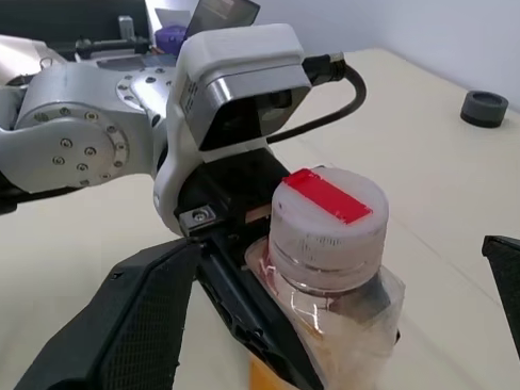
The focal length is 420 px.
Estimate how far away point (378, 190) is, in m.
0.152
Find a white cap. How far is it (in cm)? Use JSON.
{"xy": [321, 253], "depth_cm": 13.6}
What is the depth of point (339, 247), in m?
0.135
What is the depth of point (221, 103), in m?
0.145
